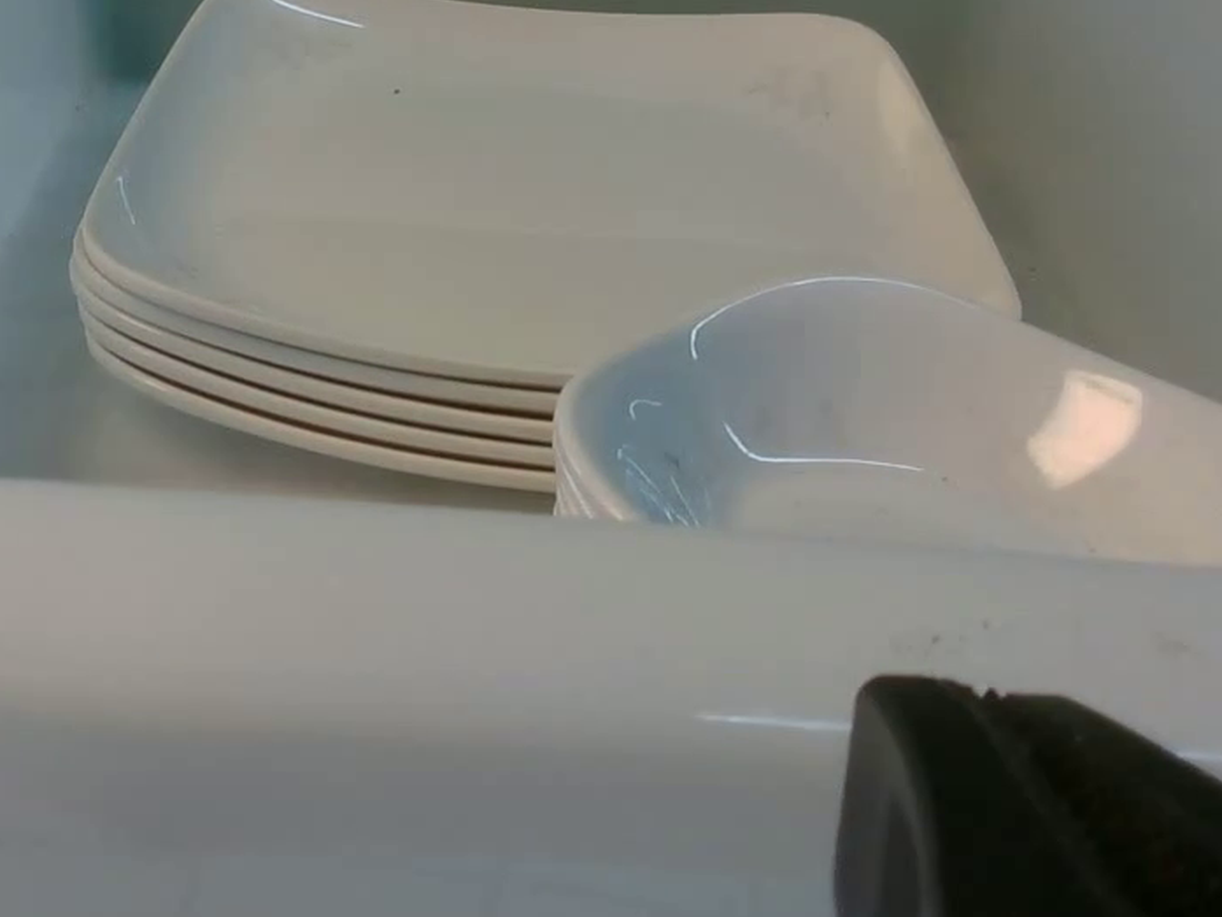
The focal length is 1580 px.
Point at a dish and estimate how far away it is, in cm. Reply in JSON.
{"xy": [433, 186], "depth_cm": 47.9}
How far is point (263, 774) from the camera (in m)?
0.130
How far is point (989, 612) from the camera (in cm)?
13.5
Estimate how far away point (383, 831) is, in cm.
13.2
